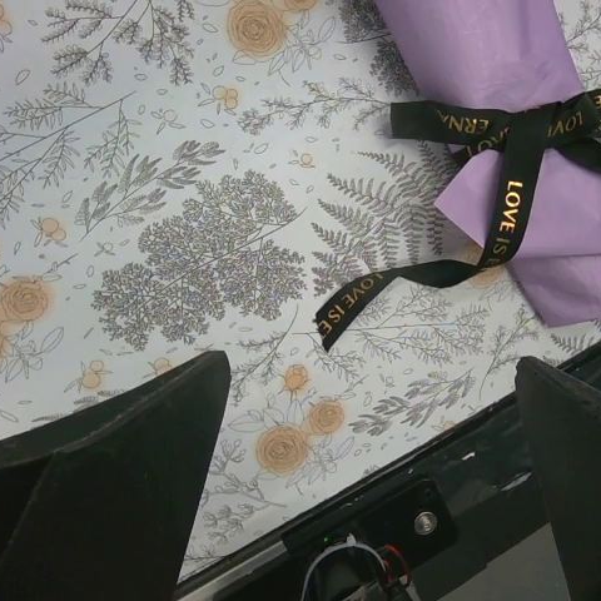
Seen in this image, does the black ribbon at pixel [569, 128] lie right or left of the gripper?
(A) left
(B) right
(B) right

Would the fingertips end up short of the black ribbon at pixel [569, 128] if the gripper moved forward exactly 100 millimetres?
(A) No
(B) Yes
(B) Yes

